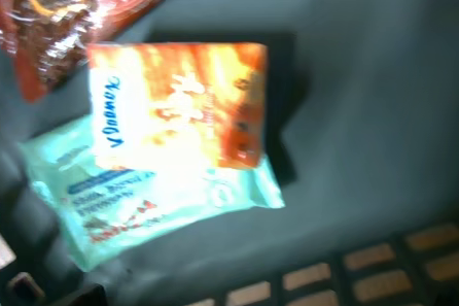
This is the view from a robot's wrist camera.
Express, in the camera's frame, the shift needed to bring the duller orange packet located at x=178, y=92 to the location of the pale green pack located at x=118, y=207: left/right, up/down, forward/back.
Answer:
left 4.3 centimeters, down 5.0 centimeters, forward 4.1 centimeters
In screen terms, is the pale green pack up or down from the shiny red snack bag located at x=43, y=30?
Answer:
down
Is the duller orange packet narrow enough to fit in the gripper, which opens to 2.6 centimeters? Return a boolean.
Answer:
false
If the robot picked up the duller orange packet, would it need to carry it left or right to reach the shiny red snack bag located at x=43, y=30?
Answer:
left
